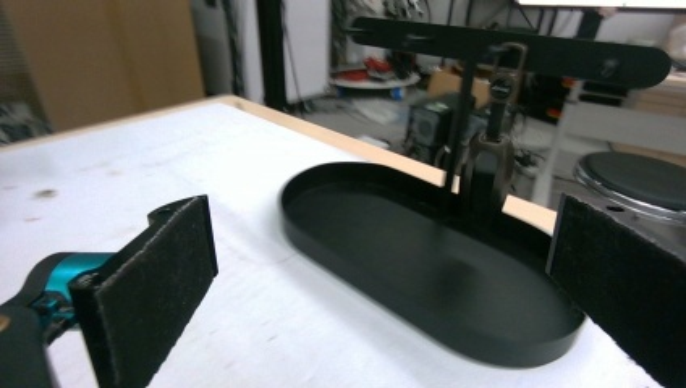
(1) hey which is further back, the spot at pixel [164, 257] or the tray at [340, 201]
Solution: tray at [340, 201]
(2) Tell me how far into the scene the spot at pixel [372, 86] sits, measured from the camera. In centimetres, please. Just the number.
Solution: 318.9
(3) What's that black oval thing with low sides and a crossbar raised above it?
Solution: It looks like a tray-based stand for hanging small items such as jewelry or keys.
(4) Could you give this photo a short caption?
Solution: A robot gripper reaches over a white table in a cluttered workshop.
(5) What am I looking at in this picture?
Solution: Two dark gripper pads frame a black oval tray with an upright post and crossbar on a wood-edged white table, with cables and equipment blurred behind it.
